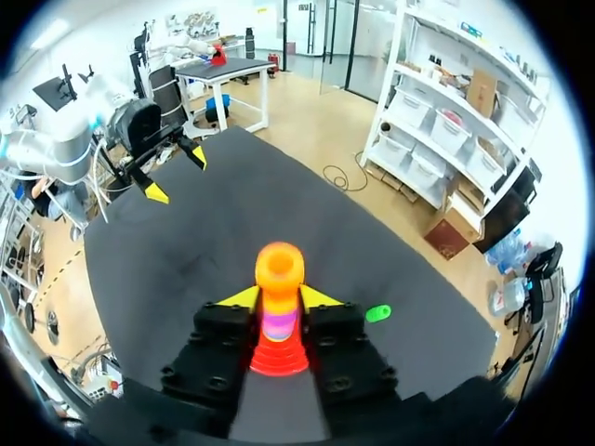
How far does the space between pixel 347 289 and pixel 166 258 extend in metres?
0.380

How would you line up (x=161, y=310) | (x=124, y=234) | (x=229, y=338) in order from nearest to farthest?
1. (x=229, y=338)
2. (x=161, y=310)
3. (x=124, y=234)

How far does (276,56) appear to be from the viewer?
3.246 meters

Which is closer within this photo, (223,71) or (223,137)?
(223,137)

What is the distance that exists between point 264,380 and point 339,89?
3746mm

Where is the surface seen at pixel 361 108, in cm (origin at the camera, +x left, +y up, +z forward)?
(-109.7, 160.3, 242.0)

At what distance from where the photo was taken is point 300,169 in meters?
0.518

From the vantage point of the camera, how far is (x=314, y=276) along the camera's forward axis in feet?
1.182

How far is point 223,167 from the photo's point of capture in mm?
518

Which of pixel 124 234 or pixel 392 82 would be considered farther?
pixel 392 82

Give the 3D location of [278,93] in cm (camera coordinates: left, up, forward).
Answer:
(12.4, 191.3, 260.2)

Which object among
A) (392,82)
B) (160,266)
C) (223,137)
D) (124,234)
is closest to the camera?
(160,266)

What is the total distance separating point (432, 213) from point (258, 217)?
65.22 inches

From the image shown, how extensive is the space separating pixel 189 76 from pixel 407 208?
7.120ft

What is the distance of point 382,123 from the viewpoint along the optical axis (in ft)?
4.300

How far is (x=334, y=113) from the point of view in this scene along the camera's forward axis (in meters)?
2.244

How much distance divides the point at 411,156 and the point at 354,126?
0.919m

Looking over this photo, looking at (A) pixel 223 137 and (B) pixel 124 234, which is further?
(A) pixel 223 137

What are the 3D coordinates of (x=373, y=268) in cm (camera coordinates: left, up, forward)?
(-17.9, -10.5, 36.8)

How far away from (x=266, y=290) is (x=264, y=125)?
2.147m

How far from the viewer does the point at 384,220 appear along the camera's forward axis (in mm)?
1350

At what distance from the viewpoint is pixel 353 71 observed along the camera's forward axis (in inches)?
108.42

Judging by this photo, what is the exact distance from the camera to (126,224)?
1.333ft
